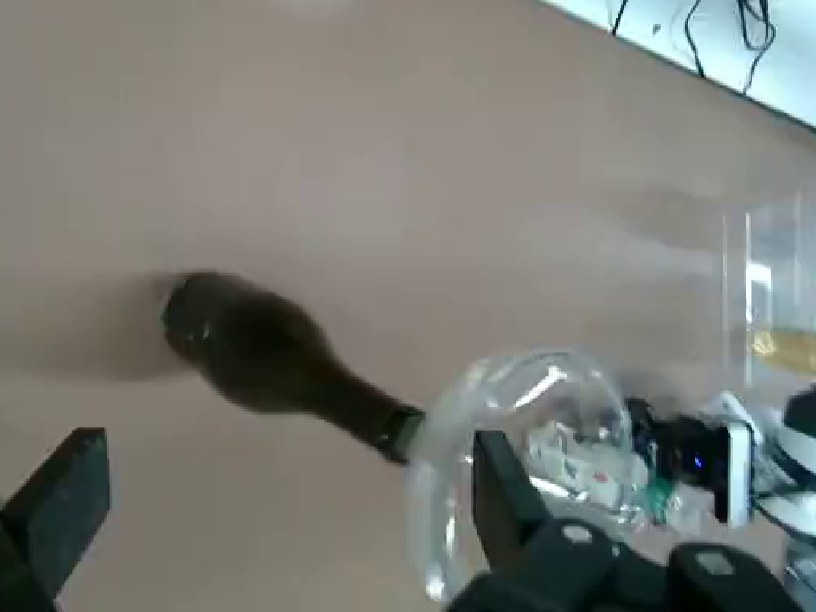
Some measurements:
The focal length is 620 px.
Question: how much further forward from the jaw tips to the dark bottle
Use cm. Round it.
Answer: 24 cm

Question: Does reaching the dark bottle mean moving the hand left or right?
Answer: left

